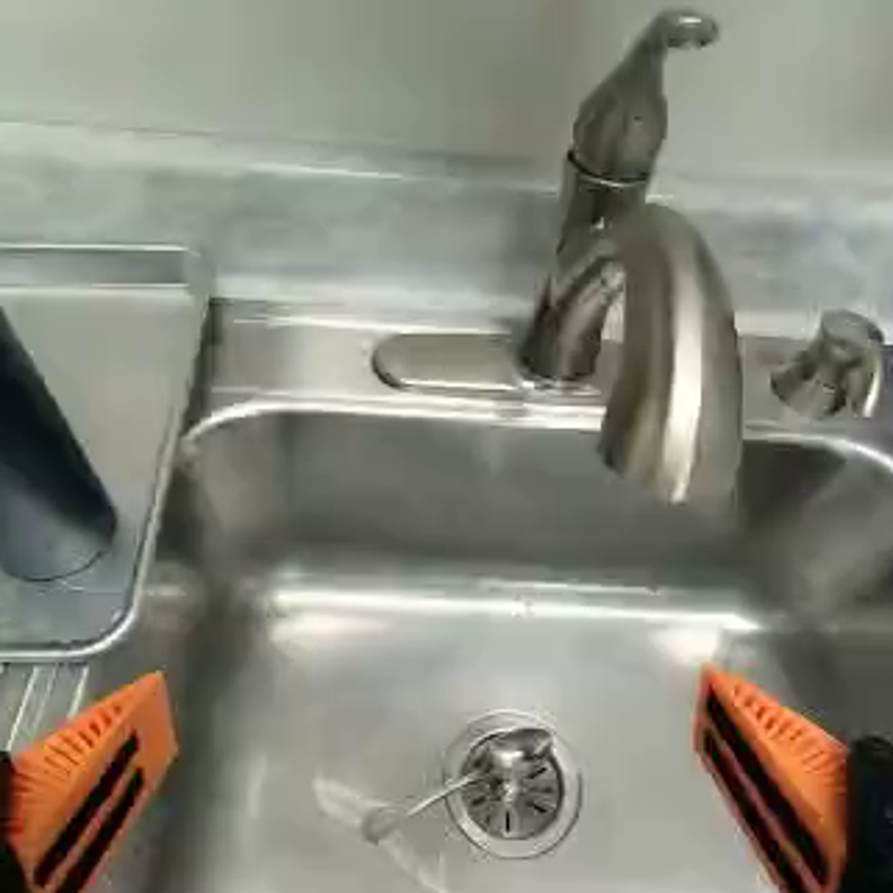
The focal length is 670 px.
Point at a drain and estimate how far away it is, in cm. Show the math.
Location: (516, 819)
Edge pixels: (468, 784), (580, 784)
Apparent size = 580 - 468 = 112 px
True size: about 9.2 cm
Distance from the camera = focal length * true size / apparent size = 670 * 9.2 / 112 = 55.0 cm
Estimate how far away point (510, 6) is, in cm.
38.7
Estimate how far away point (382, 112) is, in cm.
44.1
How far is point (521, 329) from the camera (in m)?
0.506
